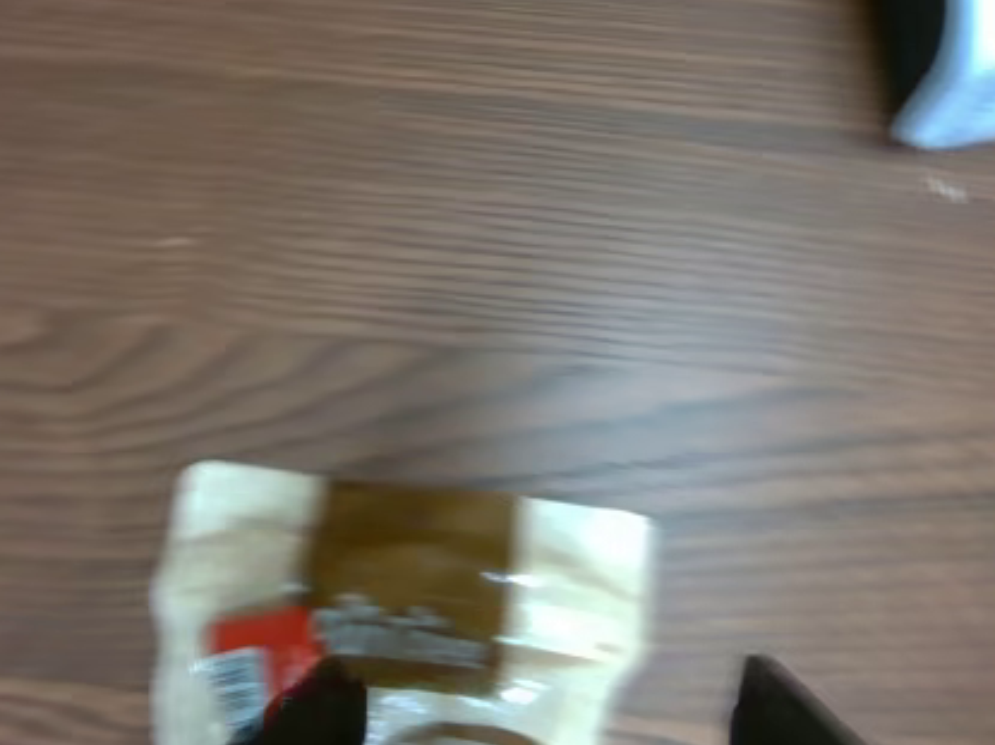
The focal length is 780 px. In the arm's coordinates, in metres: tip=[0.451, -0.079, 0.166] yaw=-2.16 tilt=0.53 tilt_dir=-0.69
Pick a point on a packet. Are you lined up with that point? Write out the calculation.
Packet: pixel (471, 592)
Spot straight below the gripper: (501, 568)
Offset right in the picture ≈ -0.009 m
Offset up in the picture ≈ -0.007 m
Picture right, in the arm's axes = (cos(yaw), sin(yaw)) = (cos(-2.16), sin(-2.16)) = (-0.556, -0.831)
Picture up, in the arm's axes = (-sin(yaw), cos(yaw)) = (0.831, -0.556)
Move = offset right · picture right + offset up · picture up = -0.009 · (-0.556, -0.831) + (-0.007) · (0.831, -0.556) = (-0.001, 0.011) m
Goal = tip + move = (0.451, -0.079) + (-0.001, 0.011) = (0.450, -0.068) m
Distance to move = √((-0.001)² + 0.011²) = 0.011 m
Lined up (within 0.02 m)? 0.011 < 0.02, so yes
